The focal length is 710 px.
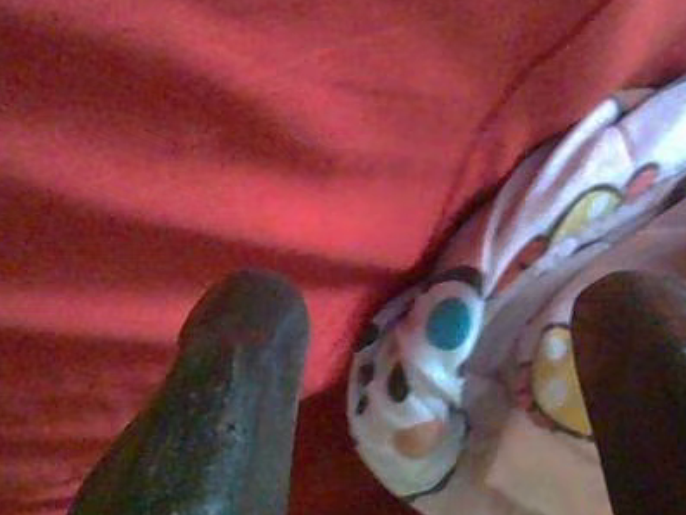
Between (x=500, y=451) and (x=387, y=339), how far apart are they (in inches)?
3.43

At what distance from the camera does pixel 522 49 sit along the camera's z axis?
0.775 feet

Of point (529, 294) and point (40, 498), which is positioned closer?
point (40, 498)

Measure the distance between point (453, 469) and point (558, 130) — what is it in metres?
0.211

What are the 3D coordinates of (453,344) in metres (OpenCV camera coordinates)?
(0.058, 0.046, 0.368)

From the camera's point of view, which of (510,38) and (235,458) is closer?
(235,458)

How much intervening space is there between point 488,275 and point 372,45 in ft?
0.705

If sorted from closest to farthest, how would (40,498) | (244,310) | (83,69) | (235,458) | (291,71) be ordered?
(235,458) → (244,310) → (83,69) → (291,71) → (40,498)

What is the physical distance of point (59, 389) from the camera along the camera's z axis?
0.241 meters

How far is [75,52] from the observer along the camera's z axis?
132 millimetres

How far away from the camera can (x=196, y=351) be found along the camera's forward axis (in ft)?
0.257

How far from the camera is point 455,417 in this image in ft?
1.296

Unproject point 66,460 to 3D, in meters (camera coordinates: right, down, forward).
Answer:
(-0.115, 0.085, 0.296)

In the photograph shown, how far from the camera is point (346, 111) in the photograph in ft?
0.656

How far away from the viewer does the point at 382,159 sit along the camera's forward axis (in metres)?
0.244

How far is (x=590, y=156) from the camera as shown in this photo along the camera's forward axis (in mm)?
400

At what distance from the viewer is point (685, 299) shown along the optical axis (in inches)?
3.41

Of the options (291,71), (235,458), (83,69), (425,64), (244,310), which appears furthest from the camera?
(425,64)

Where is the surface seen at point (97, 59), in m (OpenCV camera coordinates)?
(-0.046, -0.037, 0.135)

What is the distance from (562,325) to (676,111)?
172mm

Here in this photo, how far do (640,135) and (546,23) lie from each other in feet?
0.741

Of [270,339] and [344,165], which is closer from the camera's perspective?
[270,339]

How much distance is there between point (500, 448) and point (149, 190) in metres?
0.267
